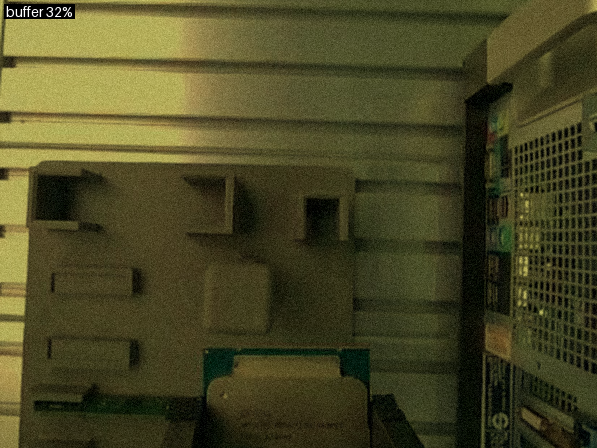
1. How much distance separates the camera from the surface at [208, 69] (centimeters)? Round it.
39
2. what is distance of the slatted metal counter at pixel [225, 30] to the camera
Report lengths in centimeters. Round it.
39
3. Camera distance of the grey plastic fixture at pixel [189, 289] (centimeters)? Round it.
38
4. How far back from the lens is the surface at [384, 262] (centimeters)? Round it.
39
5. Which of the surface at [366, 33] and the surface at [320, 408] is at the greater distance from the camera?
surface at [366, 33]
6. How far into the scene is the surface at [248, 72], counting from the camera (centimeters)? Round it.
39
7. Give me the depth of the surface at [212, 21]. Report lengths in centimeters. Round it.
39
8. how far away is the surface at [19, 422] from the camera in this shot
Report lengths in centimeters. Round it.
37
